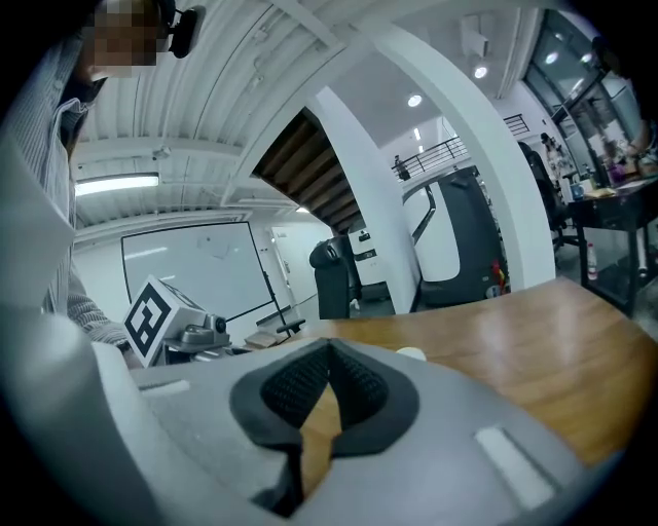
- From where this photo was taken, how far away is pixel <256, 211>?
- 11.3 feet.
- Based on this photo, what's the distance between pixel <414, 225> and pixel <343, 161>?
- 2.7 feet.
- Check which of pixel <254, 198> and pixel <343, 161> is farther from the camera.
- Pixel <254, 198>.
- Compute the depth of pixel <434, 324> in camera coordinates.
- 1.2 feet.
